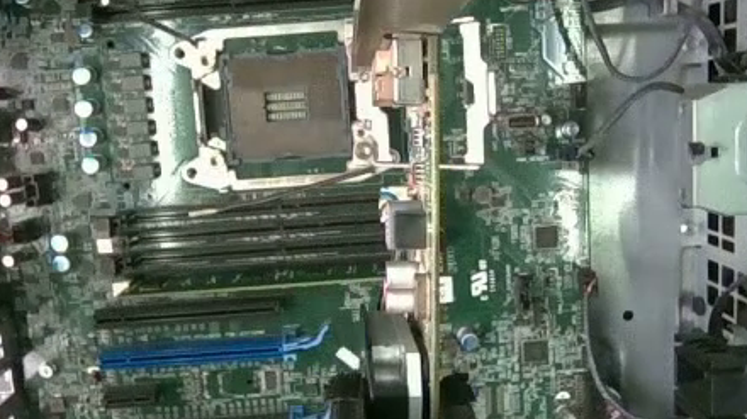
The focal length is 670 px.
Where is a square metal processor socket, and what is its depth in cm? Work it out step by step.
Position in the image: (287, 104)
Opposite edges: (227, 110), (346, 103)
Apparent size = sqrt((346 - 227)^2 + (110 - 103)^2) = 119 px
True size: about 5.6 cm
Distance from the camera = focal length * true size / apparent size = 670 * 5.6 / 119 = 31.5 cm
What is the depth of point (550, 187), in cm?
32.5
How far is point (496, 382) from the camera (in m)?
0.338
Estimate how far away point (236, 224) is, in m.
0.320
